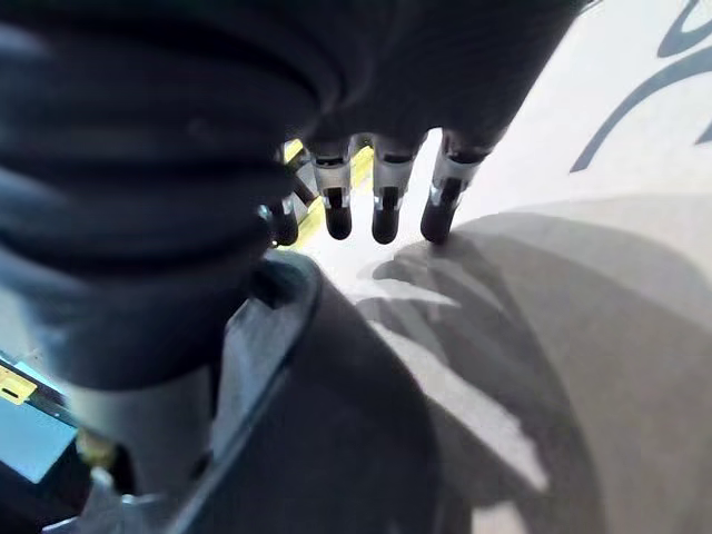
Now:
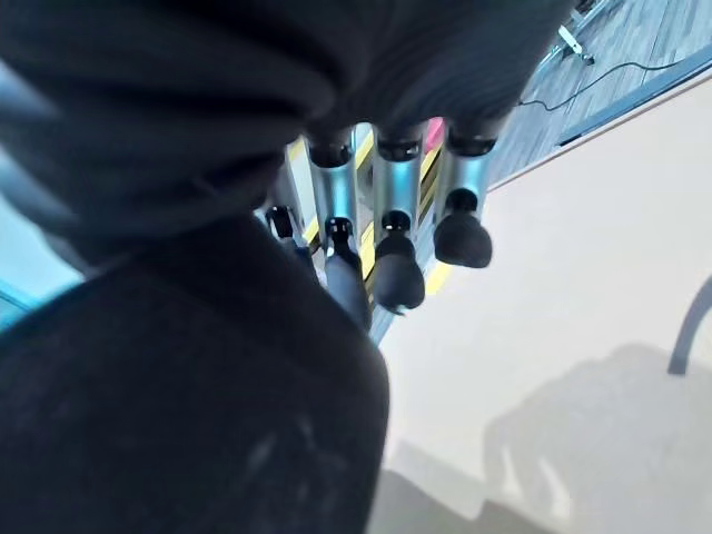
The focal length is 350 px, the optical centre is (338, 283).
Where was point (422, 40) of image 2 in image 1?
on the gripper
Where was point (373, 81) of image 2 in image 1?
on the gripper
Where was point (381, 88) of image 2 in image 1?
on the gripper
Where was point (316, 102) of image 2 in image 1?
on the gripper
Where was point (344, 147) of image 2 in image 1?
on the gripper
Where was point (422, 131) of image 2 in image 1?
on the gripper
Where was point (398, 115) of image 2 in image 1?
on the gripper
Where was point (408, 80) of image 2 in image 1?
on the gripper
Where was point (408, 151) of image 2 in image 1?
on the gripper
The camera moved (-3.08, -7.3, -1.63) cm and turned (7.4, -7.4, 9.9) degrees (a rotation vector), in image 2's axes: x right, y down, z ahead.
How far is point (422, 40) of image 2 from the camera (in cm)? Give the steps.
In image 1: it moves with the camera, so can't triangulate
Estimated depth ≈ 6.1 cm
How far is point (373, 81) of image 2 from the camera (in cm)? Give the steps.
In image 1: it moves with the camera, so can't triangulate
Estimated depth ≈ 6.9 cm
